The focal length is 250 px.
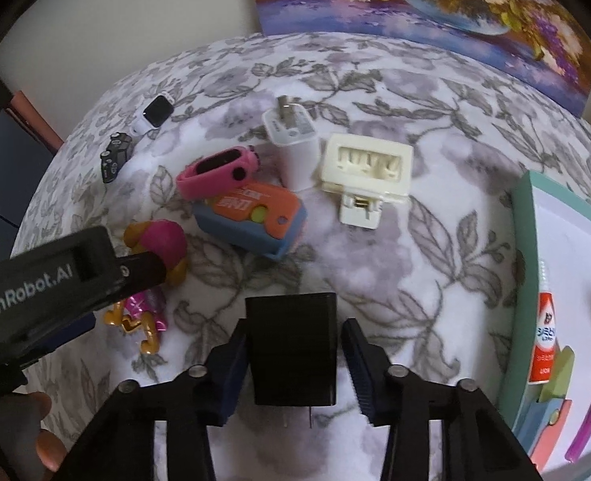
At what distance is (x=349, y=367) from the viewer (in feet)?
0.313

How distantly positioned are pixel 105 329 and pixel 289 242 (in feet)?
0.541

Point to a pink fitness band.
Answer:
[216, 170]

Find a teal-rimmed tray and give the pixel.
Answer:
(525, 258)

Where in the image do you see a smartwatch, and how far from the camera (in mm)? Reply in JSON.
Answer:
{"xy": [156, 110], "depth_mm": 223}

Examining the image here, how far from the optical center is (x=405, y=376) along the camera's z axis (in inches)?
2.66

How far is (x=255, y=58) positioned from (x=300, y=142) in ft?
0.812

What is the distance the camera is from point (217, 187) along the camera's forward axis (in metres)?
0.137

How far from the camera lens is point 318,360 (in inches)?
3.85

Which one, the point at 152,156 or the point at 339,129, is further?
the point at 152,156

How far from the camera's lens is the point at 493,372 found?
91 millimetres

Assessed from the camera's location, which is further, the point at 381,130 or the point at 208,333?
the point at 381,130

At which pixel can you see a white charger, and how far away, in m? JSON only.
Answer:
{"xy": [295, 146], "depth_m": 0.126}

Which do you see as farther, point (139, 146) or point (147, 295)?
point (139, 146)

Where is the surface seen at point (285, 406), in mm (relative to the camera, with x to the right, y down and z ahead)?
(-5, 78, 98)

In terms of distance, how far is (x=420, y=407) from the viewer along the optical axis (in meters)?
0.053

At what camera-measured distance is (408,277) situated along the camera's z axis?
124mm

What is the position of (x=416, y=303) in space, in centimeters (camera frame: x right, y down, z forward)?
(6.6, 3.3, 11.8)

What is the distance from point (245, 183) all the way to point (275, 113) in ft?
0.161

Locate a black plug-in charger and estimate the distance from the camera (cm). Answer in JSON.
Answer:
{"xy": [291, 358], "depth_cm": 9.9}

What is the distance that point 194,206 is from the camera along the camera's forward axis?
0.483 ft

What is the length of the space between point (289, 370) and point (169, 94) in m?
0.367

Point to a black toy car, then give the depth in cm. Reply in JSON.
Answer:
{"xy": [114, 156], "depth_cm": 18.9}
